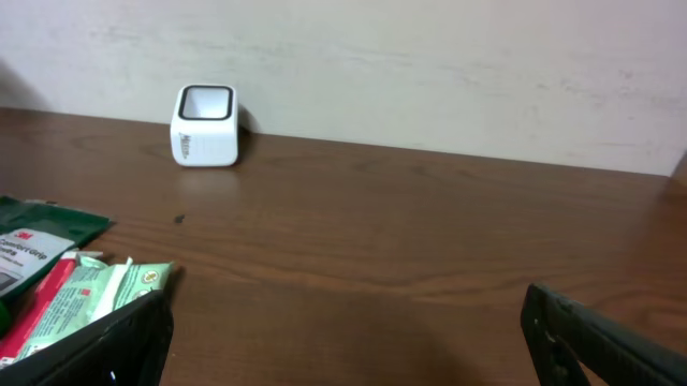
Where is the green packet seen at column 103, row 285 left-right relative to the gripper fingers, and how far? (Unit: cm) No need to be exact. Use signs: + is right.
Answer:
-19
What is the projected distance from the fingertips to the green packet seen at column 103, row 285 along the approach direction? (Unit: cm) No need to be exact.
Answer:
14
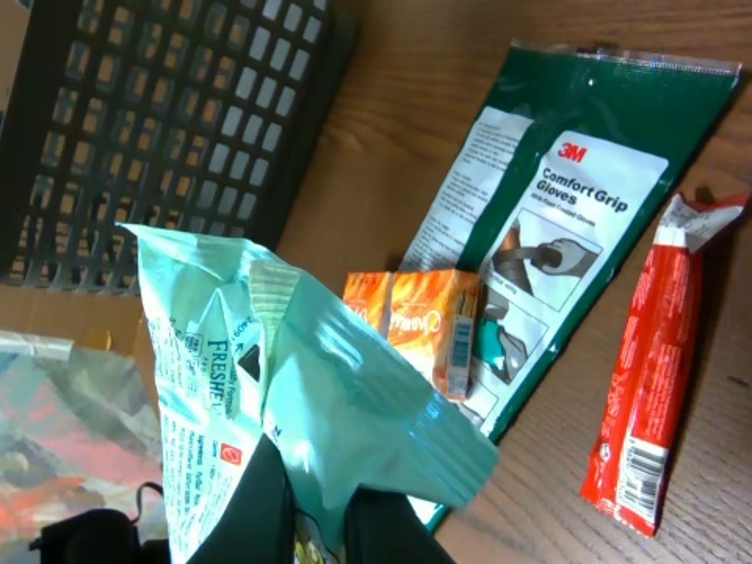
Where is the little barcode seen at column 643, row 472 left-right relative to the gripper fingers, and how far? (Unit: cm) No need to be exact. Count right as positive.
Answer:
14
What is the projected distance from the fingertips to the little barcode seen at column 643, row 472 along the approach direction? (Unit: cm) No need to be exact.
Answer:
9
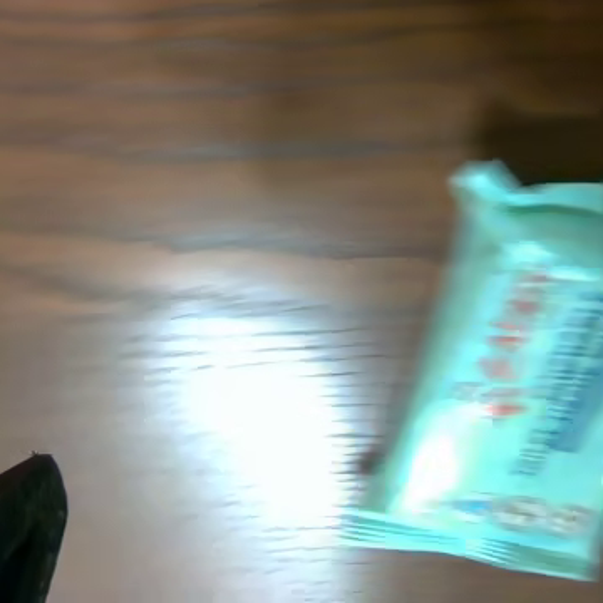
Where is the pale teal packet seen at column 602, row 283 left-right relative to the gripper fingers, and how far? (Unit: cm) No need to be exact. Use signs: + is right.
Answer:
7
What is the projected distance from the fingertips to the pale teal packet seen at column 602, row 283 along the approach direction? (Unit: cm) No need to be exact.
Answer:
6
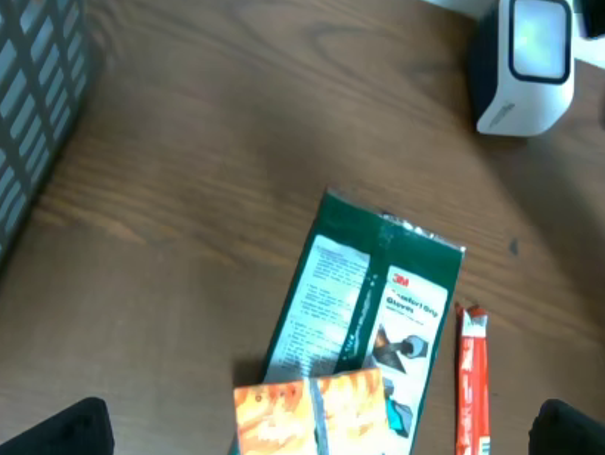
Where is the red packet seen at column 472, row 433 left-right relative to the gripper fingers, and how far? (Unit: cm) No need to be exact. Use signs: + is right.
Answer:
13
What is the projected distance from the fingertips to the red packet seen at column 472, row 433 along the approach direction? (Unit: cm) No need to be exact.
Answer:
22
